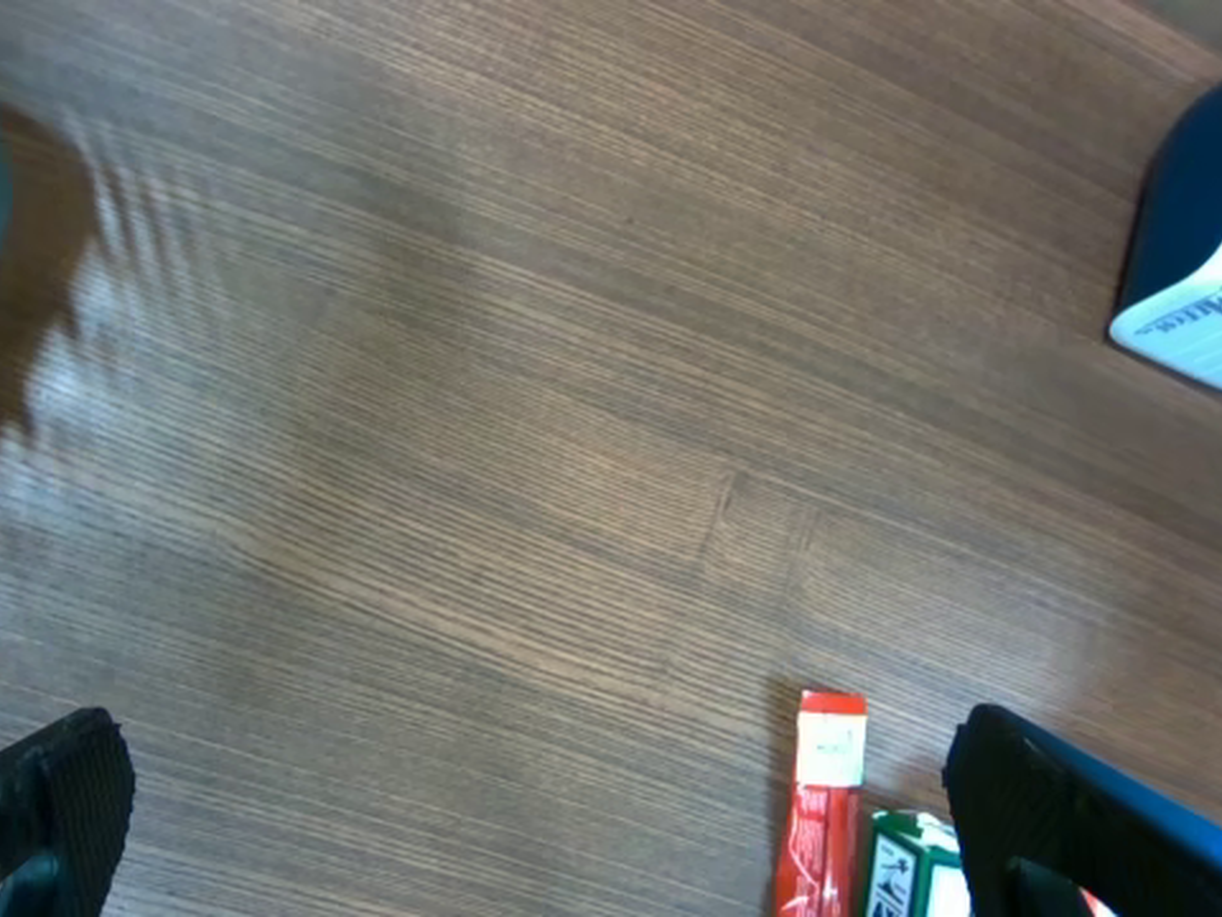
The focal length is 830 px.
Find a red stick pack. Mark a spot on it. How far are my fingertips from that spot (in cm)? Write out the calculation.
Where the fingertips would meet: pixel (536, 753), depth ≈ 9.5 cm
Red stick pack: pixel (823, 824), depth ≈ 29.9 cm
Ahead = object depth − fingertip depth = 29.9 − 9.5 = 20.4 cm
Right of the fingertips ≈ 10.2 cm
Down from the fingertips ≈ 9.8 cm
Total distance = √(ahead² + right² + down²) = √(20.4² + 10.2² + 9.8²) = 24.8 cm
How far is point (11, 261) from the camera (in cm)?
28.2
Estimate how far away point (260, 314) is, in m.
0.294
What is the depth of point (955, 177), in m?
0.353
